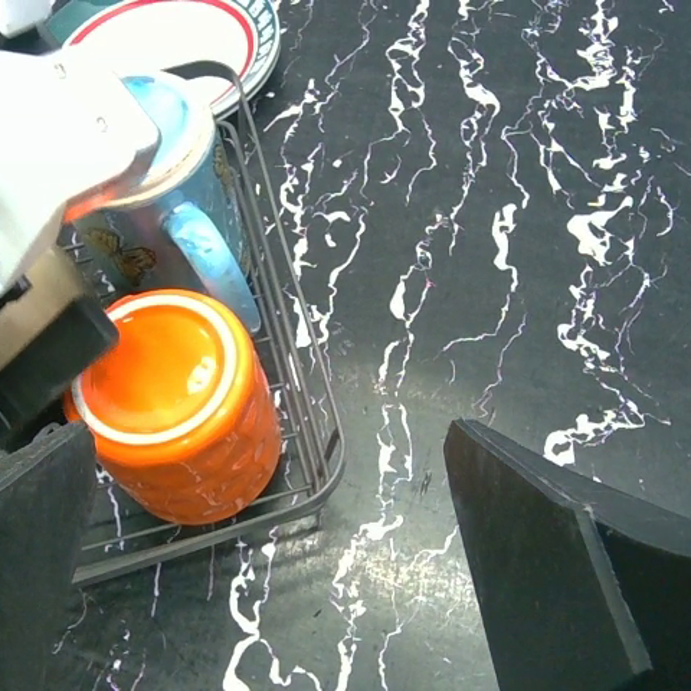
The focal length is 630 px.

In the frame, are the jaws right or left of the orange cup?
right
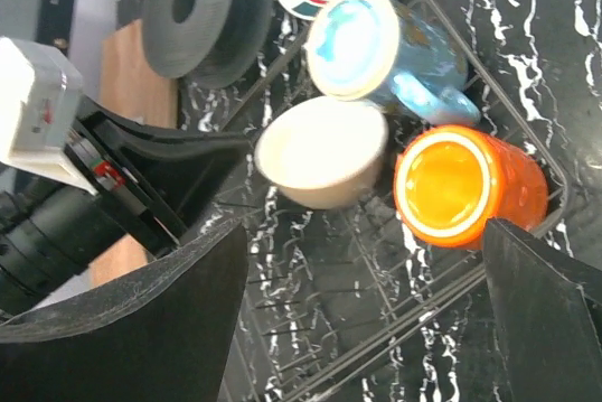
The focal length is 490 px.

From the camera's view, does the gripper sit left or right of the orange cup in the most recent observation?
left
